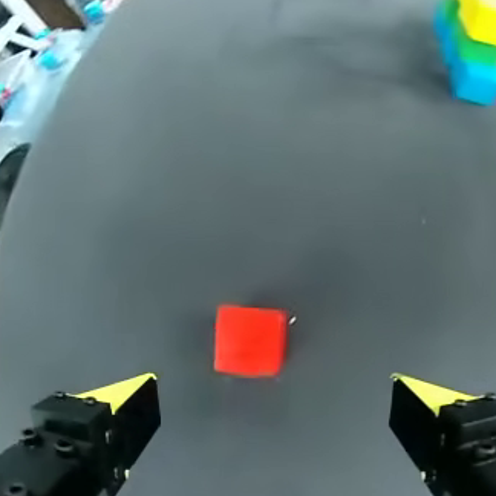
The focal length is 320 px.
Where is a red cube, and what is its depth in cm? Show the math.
Location: (251, 339)
Endpoints: (215, 339), (285, 344)
Span in the image = √((285 − 215)² + (344 − 339)²) = 70 px
Physical span ≈ 3.4 cm
Depth = focal length × physical span ÷ span in the image = 320 × 3.4 ÷ 70 = 15.5 cm
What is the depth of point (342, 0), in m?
0.224
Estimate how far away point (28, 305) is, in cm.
20.2
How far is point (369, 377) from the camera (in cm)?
16.4
